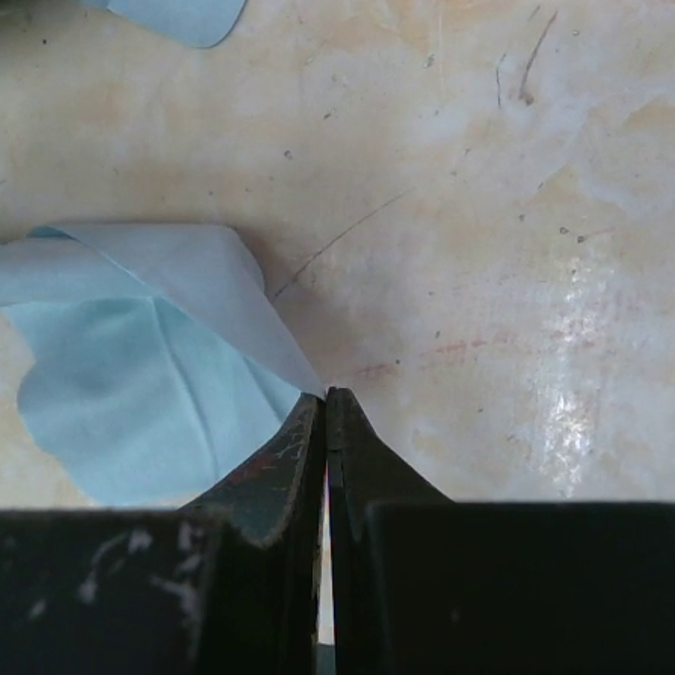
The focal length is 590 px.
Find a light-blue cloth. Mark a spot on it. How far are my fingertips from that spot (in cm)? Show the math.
Where the fingertips would meet: at (330, 398), depth ≈ 14.9 cm
Light-blue cloth: at (169, 369), depth ≈ 18.6 cm
Ahead = object depth - fingertip depth = 18.6 - 14.9 = 3.7 cm
Right of the fingertips ≈ -5.1 cm
Down from the fingertips ≈ -0.4 cm
Total distance = √(ahead² + right² + down²) = √(3.7² + (-5.1)² + (-0.4)²) = 6.3 cm
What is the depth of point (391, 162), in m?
0.18
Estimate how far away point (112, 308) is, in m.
0.19
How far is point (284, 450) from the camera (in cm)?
10.0
